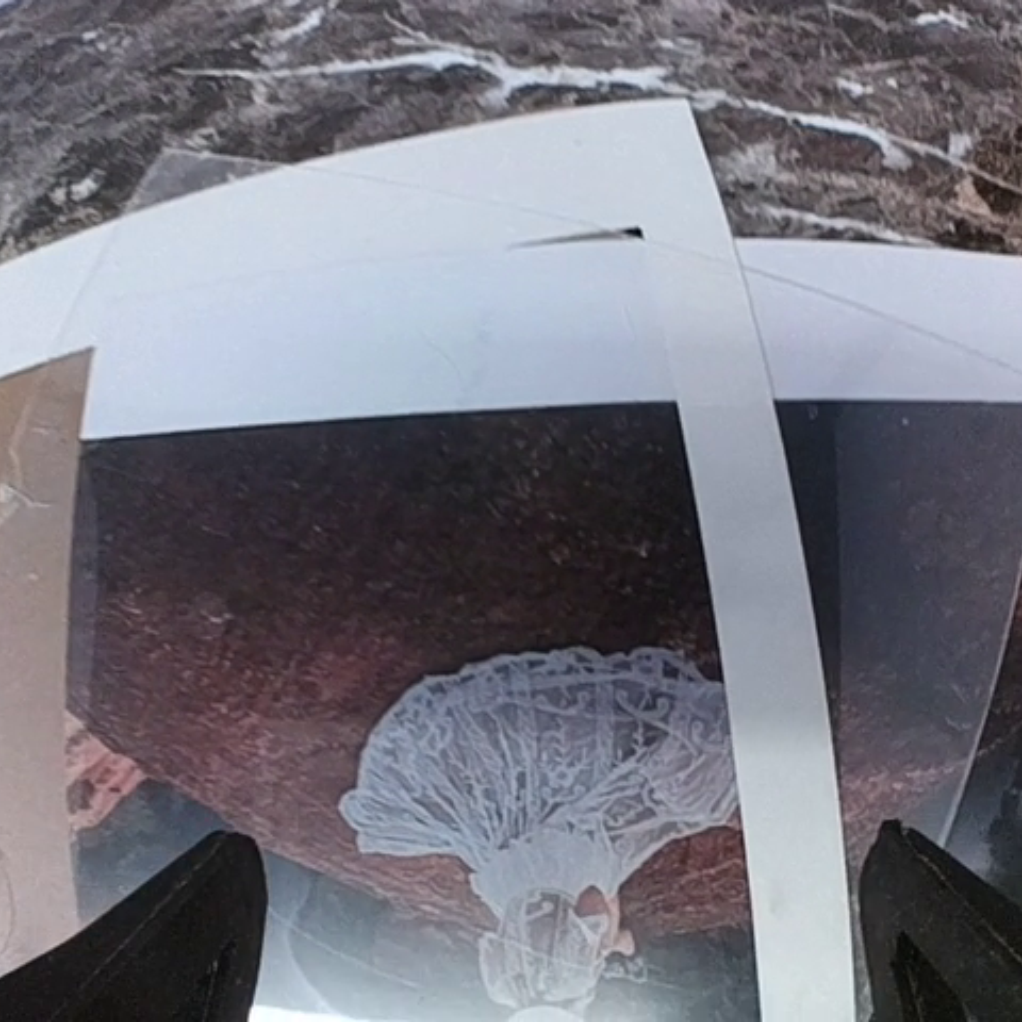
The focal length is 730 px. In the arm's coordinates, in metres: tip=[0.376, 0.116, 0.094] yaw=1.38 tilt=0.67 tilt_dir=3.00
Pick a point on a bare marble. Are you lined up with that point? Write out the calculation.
Bare marble: at (997, 126)
Where the gripper would land if it went straight down: (576, 797)
Error right in the image ≈ 0.154 m
Error up in the image ≈ 0.209 m
Image right, in the arm's axes = (cos(yaw), sin(yaw)) = (cos(1.38), sin(1.38)) = (0.190, 0.982)
Image up, in the arm's axes = (-sin(yaw), cos(yaw)) = (-0.982, 0.190)
Move = error right × image right + error up × image up = 0.154 × (0.190, 0.982) + 0.209 × (-0.982, 0.190) = (-0.176, 0.191) m
Goal = tip + move = (0.376, 0.116) + (-0.176, 0.191) = (0.200, 0.307) m
Distance to move = √((-0.176)² + 0.191²) = 0.260 m
Lined up (within 0.02 m)? 0.260 ≥ 0.02, so no
